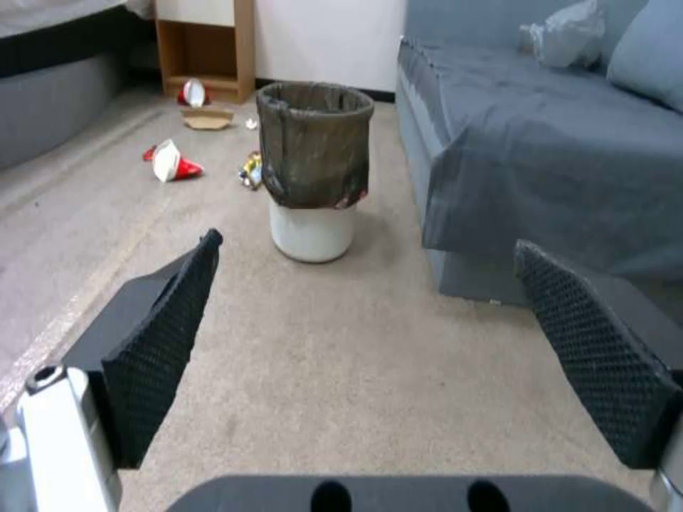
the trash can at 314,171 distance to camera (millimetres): 696
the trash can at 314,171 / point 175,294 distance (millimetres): 619
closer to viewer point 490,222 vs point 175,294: point 175,294
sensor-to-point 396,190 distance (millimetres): 1138
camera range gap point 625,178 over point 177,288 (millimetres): 493
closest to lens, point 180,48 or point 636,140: point 636,140
